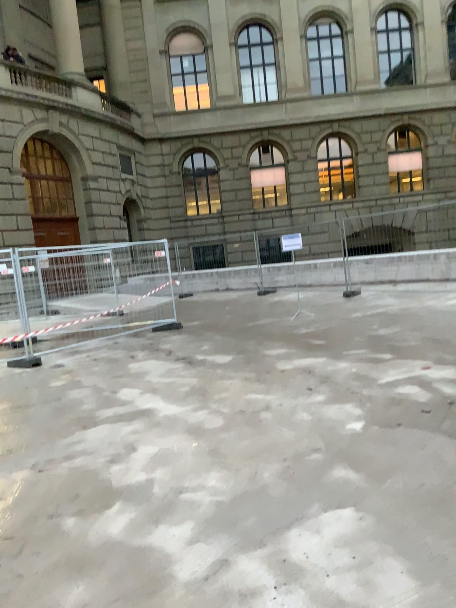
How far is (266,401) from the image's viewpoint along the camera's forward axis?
16.0 feet

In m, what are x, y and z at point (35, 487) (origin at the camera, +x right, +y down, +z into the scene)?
(-1.33, 1.31, 3.49)

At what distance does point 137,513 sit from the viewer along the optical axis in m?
2.94

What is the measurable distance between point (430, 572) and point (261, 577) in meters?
0.72

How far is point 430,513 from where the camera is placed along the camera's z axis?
8.50 ft

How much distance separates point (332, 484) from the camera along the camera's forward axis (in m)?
3.02

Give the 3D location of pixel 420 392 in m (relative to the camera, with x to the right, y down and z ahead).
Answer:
(1.75, 0.85, 4.55)

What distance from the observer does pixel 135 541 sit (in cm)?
263

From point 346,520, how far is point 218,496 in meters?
0.80

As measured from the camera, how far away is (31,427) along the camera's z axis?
16.1 ft

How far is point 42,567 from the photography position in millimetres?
2484

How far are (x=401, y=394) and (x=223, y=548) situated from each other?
264cm

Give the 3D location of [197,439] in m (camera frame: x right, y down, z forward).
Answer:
(-0.24, 1.14, 4.06)

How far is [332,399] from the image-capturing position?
4.67 metres

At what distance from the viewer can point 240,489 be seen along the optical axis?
310cm
